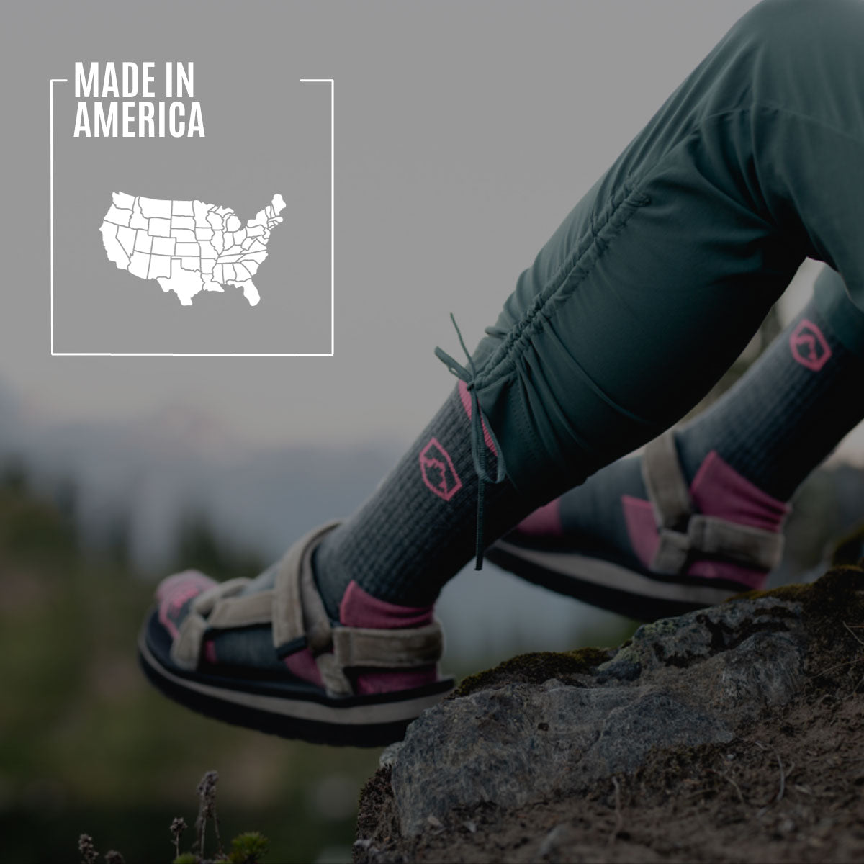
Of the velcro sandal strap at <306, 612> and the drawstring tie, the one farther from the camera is the velcro sandal strap.
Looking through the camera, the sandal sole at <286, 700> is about 41.5 inches away.
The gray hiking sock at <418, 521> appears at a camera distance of 35.9 inches.
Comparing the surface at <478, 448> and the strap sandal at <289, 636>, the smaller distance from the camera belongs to the surface at <478, 448>.
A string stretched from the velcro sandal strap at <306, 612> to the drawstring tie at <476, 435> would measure 10.6 inches.
